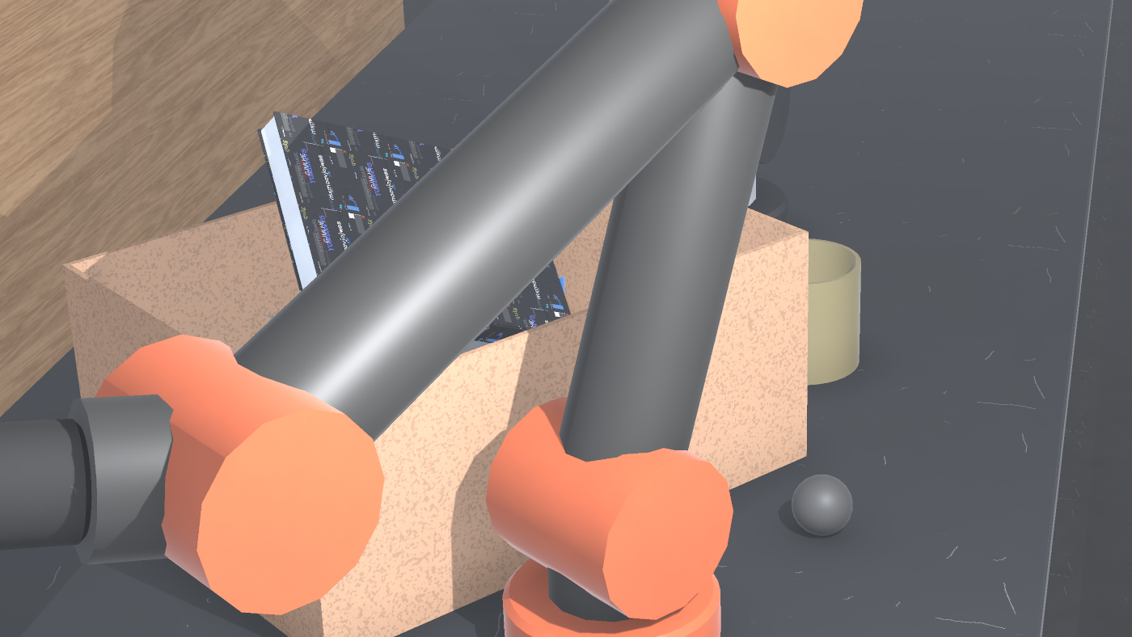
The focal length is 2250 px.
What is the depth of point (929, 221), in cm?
196.7
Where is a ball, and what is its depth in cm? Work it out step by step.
Location: (821, 504)
Endpoints: (808, 477), (835, 532)
Size in pixels = sqrt((835 - 808)^2 + (532 - 477)^2) = 61 px
Actual size: about 3.9 cm
Distance = focal length * actual size / size in pixels = 2250 * 3.9 / 61 = 143.9 cm
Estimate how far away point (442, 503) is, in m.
1.377
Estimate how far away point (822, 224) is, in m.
1.969
